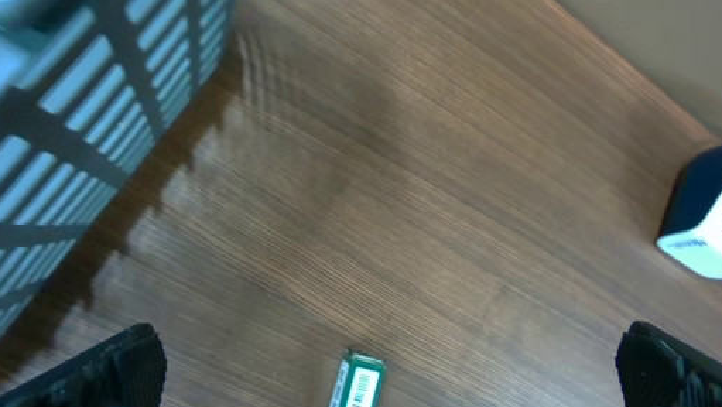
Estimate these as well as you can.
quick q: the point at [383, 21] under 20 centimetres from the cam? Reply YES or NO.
NO

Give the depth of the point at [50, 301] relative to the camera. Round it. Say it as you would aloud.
Thirty-one centimetres

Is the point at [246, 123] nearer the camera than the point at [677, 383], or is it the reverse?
The point at [677, 383]

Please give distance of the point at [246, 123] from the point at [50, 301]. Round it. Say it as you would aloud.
Eighteen centimetres

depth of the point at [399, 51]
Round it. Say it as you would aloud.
Forty centimetres

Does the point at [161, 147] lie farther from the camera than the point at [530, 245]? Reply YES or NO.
NO

